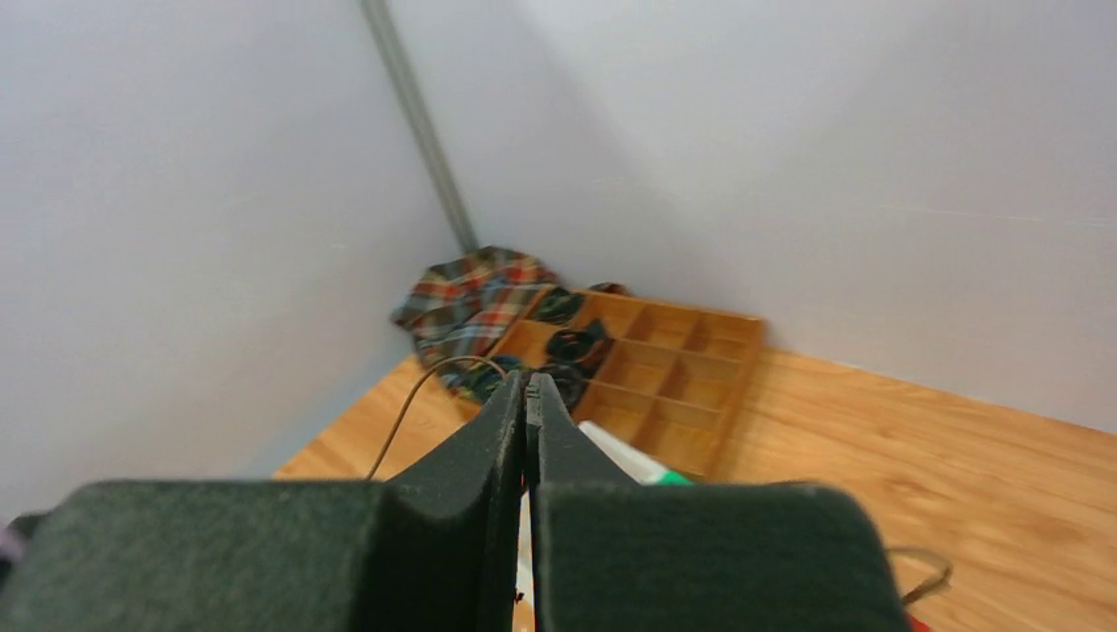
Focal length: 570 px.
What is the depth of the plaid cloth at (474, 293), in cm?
99.0
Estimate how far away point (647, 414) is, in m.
0.706
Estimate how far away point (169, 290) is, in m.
0.729
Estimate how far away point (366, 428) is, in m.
0.866
